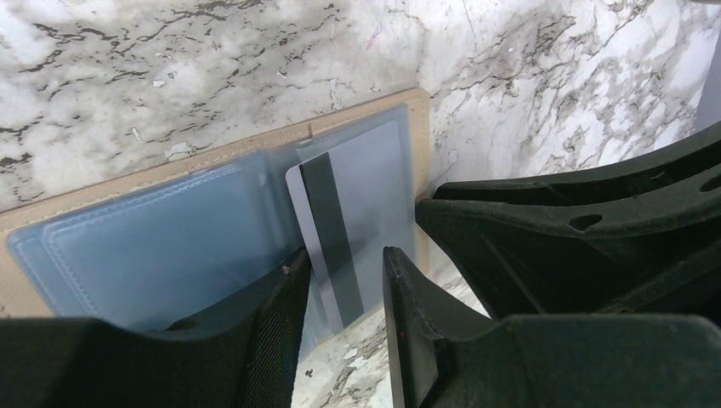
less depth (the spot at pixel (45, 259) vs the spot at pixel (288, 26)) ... the spot at pixel (45, 259)
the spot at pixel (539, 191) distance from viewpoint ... 15.2 centimetres
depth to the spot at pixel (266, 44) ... 11.9 centimetres
